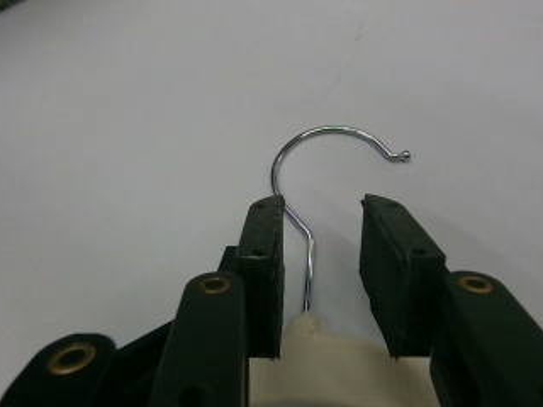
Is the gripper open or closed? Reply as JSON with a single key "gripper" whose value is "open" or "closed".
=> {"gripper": "open"}
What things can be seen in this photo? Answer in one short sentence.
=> A hook attached to a cream-coloured piece lies on a pale surface, with two dark gripper fingers in front.
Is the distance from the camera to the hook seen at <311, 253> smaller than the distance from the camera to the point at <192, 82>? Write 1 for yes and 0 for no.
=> 1
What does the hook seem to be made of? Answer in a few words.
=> Shiny metal wire
